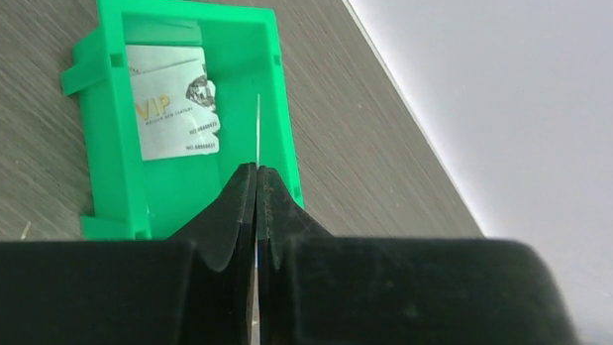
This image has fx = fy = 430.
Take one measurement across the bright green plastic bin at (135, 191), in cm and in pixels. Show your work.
Actual size ≈ 12.9 cm
Edges: (83, 122), (285, 93)
Size in pixels = √((285 − 83)² + (122 − 93)²) = 204 px
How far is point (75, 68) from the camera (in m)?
0.246
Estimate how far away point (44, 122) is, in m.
0.260
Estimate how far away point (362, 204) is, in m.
0.464
